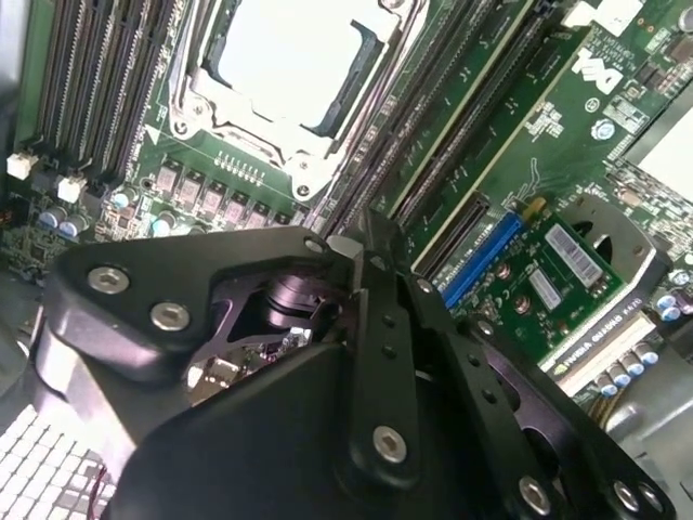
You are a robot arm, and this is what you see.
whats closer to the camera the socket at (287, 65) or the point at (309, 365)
The point at (309, 365), it seems.
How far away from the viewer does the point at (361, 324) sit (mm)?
The camera is 92 mm from the point at (361, 324).
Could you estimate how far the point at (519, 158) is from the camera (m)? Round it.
Approximately 0.18 m.
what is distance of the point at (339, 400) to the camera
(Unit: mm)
Roughly 75 mm.
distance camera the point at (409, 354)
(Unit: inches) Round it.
It's 4 in away.
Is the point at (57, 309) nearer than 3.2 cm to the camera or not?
nope
